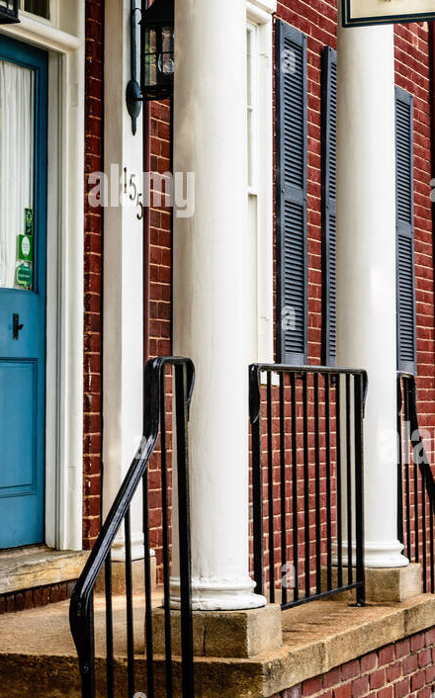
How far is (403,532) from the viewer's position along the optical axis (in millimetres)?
7089

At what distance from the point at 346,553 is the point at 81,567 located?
1189 mm

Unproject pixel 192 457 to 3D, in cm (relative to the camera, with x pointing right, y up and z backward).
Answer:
(-9, -37, -519)

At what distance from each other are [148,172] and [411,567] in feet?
7.27

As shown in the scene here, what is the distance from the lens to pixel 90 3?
270 inches

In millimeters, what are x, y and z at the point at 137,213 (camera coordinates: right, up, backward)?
(-375, 641, -7040)

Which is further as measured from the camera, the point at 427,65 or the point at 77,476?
the point at 427,65

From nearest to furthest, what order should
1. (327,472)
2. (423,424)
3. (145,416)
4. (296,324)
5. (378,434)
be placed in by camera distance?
(145,416) → (327,472) → (378,434) → (296,324) → (423,424)

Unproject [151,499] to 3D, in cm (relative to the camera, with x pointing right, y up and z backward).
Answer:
(-32, -72, -726)

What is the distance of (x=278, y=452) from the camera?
8.57 m

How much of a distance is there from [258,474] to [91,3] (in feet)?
8.73

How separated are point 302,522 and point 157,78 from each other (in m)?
3.32

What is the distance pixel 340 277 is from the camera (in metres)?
6.83

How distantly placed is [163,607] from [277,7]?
4473 mm

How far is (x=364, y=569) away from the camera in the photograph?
6.69 m

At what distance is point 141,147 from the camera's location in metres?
7.12

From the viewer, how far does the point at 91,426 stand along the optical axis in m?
6.87

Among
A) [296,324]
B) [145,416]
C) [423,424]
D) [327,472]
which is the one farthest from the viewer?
[423,424]

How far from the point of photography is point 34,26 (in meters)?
6.44

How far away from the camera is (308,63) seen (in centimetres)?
937

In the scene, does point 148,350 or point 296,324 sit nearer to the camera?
point 148,350

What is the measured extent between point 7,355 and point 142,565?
4.20 ft

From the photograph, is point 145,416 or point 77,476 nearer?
point 145,416
